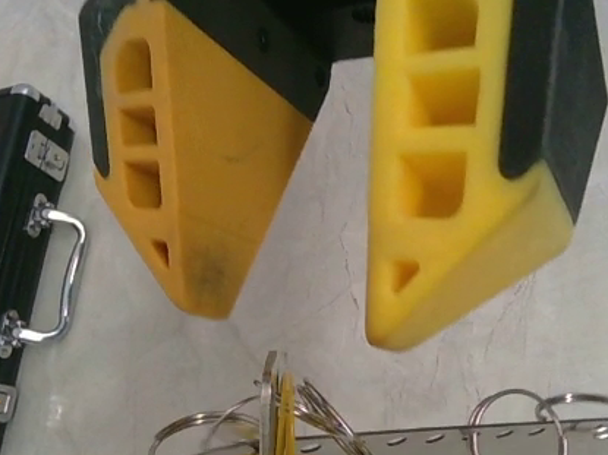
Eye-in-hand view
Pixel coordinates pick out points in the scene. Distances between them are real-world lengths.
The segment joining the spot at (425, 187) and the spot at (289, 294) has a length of 279 millimeters.
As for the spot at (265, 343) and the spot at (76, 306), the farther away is the spot at (76, 306).
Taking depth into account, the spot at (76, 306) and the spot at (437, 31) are 397 millimeters apart.
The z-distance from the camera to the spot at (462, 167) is 87 millimeters.
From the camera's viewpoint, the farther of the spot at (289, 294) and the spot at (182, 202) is the spot at (289, 294).
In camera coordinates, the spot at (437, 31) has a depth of 91 millimeters.
